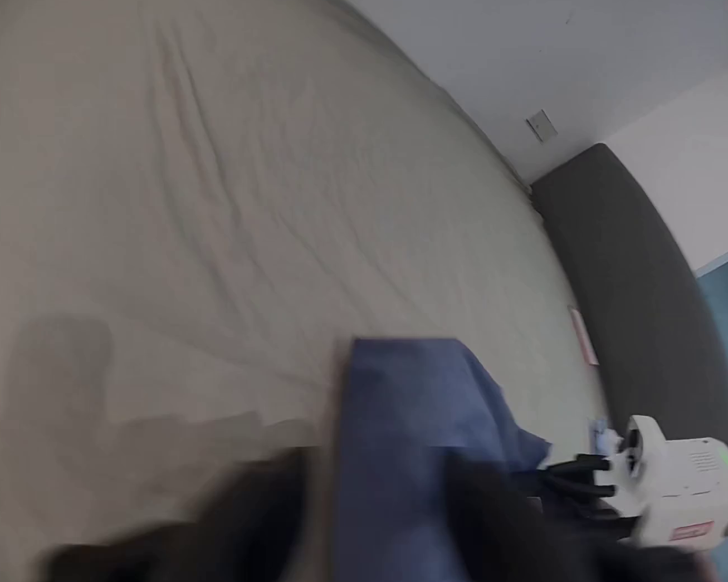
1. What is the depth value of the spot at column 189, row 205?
Around 15.1cm
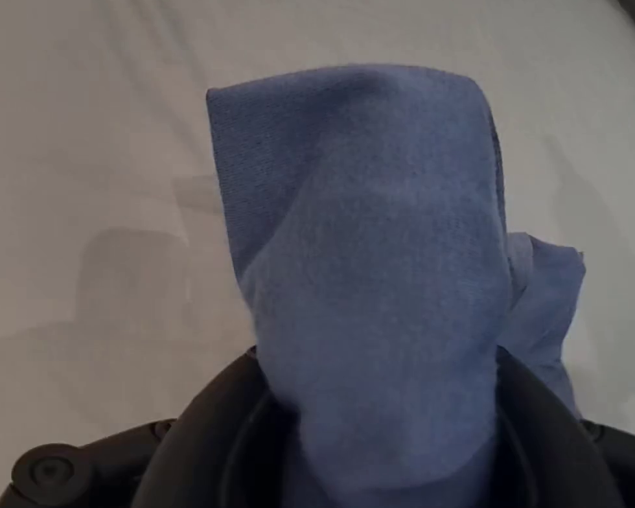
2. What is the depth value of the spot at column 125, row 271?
Around 15.9cm
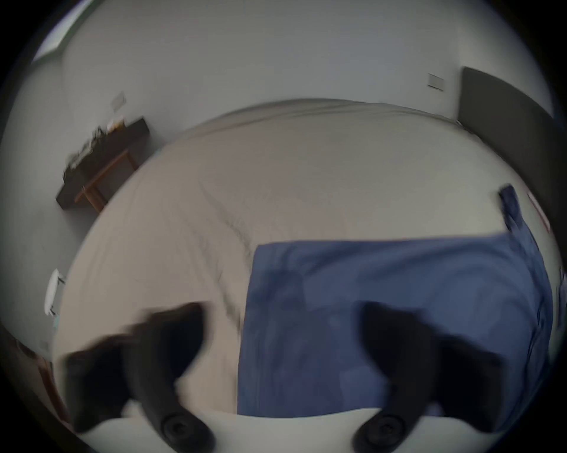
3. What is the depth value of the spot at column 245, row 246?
Around 19.6cm
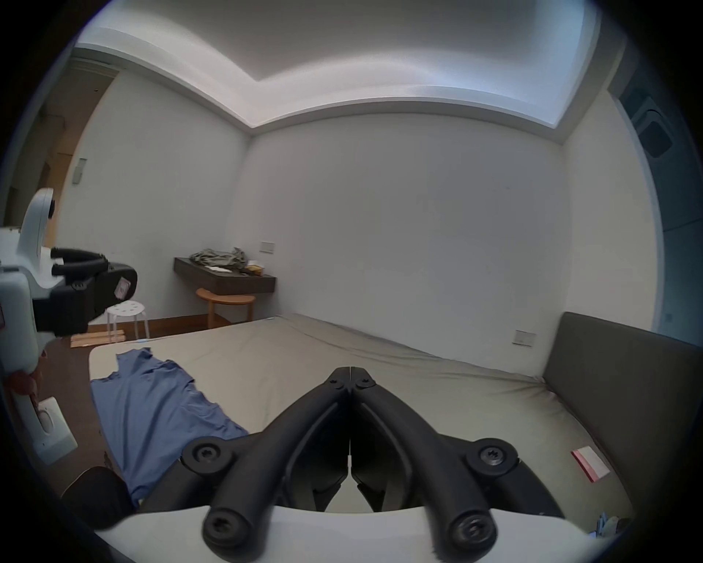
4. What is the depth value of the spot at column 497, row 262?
Around 115.6cm
